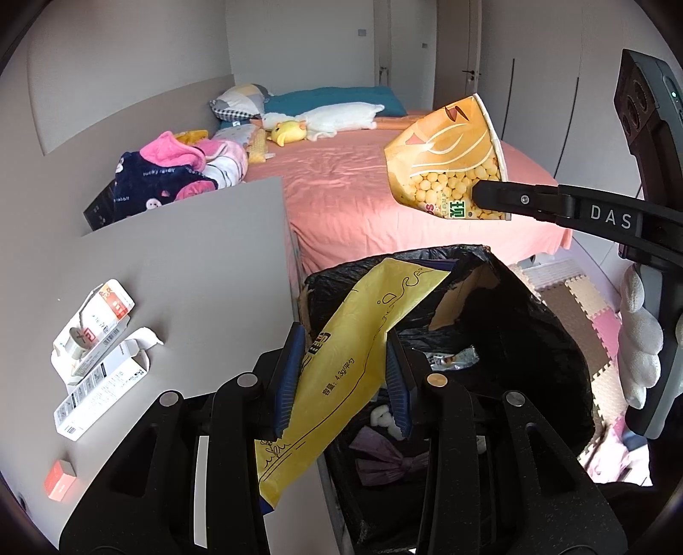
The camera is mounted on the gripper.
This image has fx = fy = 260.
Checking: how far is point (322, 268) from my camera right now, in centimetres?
94.2 cm, roughly.

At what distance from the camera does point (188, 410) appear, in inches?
2.5 in, roughly.

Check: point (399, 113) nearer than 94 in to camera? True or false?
true

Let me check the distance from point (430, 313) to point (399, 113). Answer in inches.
Roughly 65.2 in in a straight line.

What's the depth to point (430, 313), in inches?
The depth is 19.7 in.

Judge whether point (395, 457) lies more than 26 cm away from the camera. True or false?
true

